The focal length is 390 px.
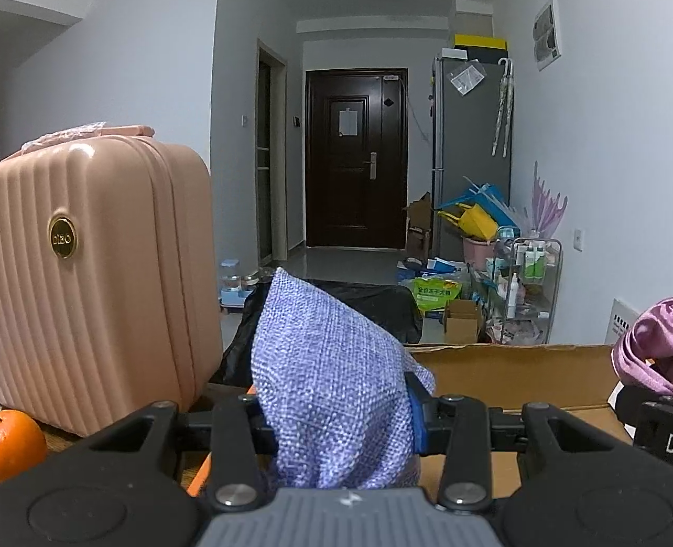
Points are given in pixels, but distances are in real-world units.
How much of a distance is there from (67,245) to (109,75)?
298.0cm

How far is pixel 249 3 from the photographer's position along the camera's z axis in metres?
2.553

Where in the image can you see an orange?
[12,442]

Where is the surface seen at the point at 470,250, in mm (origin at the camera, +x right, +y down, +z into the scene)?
(859, -152, 2422)

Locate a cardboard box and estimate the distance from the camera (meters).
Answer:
[512,368], 0.306 meters

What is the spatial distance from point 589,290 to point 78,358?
1.584m

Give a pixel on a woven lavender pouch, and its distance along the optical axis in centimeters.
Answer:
[334, 385], 10.8 centimeters

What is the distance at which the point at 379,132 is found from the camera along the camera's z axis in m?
4.258

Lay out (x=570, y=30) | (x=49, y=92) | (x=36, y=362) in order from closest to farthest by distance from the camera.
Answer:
(x=36, y=362)
(x=570, y=30)
(x=49, y=92)

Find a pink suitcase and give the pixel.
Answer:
(75, 279)

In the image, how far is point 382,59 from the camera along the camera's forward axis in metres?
3.987

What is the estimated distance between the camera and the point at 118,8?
2153 millimetres

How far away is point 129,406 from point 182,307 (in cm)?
8.5

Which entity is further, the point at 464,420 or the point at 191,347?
the point at 191,347

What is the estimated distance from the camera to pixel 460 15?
2814mm

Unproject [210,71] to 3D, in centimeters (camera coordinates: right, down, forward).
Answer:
(-82.1, -131.0, 221.0)

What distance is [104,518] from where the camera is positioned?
0.045 m

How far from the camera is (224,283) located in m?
2.672

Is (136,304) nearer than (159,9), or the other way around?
(136,304)

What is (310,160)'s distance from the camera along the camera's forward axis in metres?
4.461

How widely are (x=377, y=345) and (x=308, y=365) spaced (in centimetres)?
3.3
